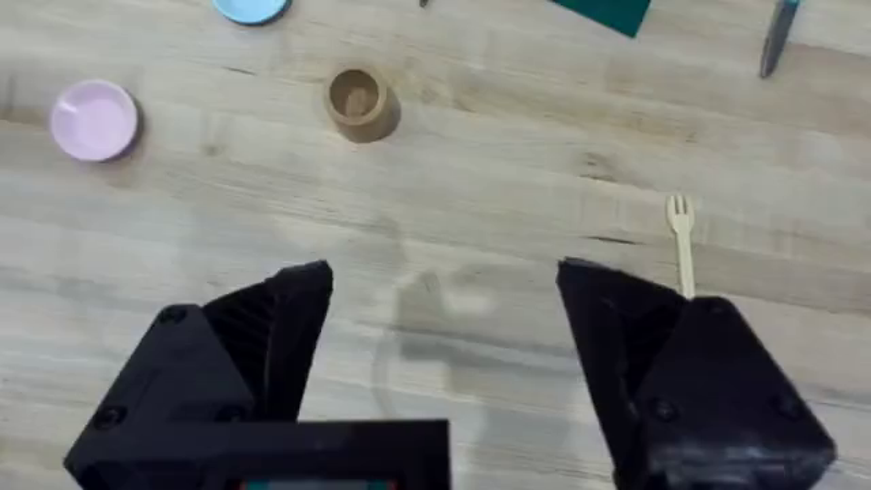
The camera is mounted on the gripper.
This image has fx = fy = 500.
Planning a pinch grasp on the pink plate: how wide is it? Roughly 0.081 metres.
How far is the fork from me, looking through this camera? Roughly 0.497 metres.
Please tell me the depth of the pink plate as seen from the camera. Roughly 0.479 metres.
Estimate the distance between the camera and the tan cylindrical cup. Roughly 0.468 metres.
